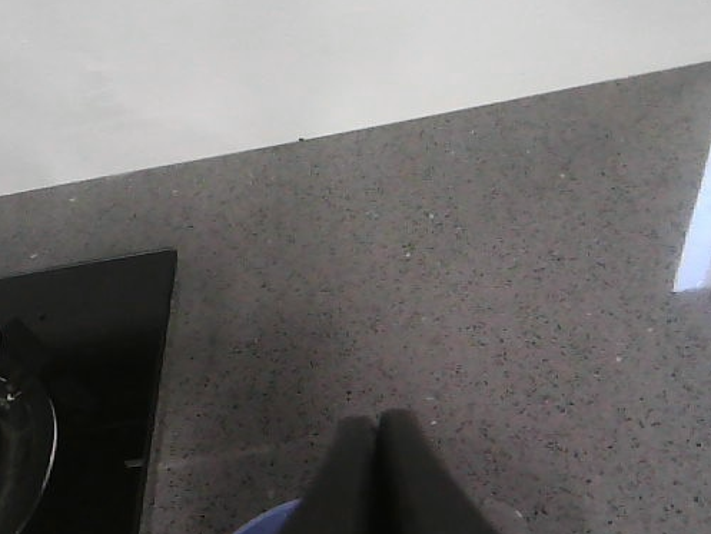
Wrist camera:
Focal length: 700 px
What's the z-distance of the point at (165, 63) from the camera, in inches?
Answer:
21.7 inches
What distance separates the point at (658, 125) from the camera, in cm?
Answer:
54.0 centimeters
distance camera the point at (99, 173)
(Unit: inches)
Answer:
25.0 inches
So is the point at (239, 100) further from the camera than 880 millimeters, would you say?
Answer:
No
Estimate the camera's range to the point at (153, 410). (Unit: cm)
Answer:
47.1 centimeters
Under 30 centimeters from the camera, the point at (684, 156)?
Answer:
No
